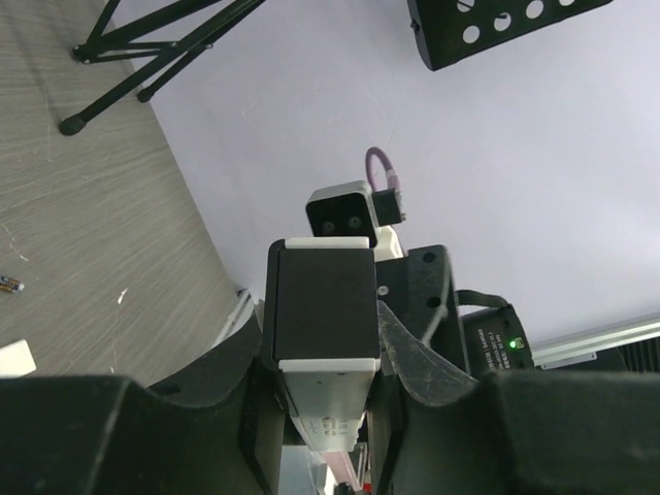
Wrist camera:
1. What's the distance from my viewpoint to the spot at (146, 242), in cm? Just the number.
60
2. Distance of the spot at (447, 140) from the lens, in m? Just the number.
0.74
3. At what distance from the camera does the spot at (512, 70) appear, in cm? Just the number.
70
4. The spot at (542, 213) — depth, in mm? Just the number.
775
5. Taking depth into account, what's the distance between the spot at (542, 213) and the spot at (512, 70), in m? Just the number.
0.25
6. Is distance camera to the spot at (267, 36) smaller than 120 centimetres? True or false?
true
